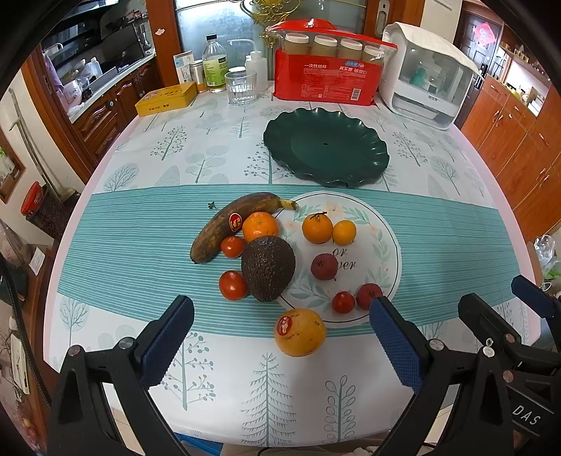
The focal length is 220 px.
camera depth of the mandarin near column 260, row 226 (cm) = 26.3
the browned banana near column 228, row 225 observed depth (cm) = 27.1
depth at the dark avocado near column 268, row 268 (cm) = 22.1
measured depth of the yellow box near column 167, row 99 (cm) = 46.5
